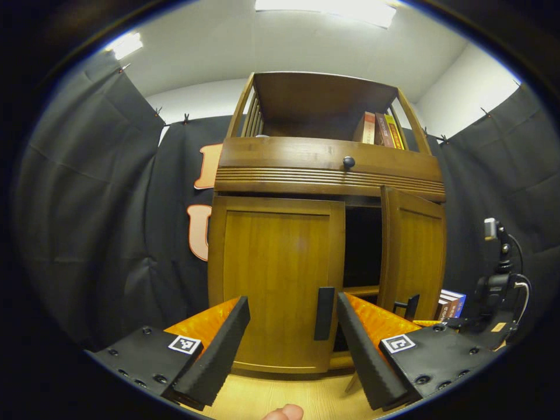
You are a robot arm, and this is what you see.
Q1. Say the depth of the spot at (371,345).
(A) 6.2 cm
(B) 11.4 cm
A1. (A)

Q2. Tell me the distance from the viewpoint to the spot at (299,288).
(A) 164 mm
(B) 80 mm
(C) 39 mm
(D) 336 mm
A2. (D)

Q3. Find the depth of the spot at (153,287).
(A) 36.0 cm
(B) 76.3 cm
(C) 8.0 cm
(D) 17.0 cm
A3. (B)

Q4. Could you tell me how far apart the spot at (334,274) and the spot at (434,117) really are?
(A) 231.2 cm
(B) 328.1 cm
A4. (A)

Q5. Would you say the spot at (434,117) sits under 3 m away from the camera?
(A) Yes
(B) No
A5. (A)

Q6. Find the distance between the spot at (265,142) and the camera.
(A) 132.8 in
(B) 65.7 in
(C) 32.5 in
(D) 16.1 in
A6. (D)

